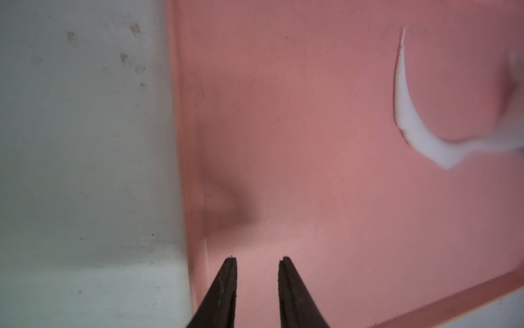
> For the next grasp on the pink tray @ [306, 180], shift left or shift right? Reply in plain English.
To grasp the pink tray @ [306, 180], the jaws have to slide right.
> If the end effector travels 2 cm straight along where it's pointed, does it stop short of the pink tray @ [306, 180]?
Yes
